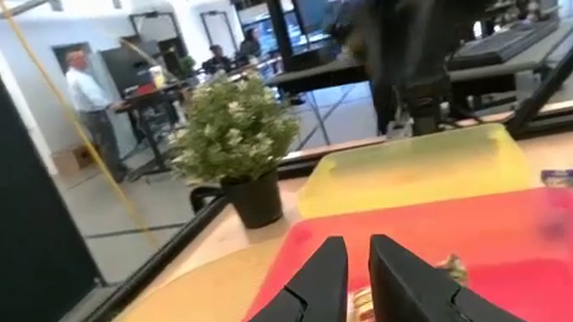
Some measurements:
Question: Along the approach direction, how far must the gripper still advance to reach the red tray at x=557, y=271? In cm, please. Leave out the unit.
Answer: 20.1

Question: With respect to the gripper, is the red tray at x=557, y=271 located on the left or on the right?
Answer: right

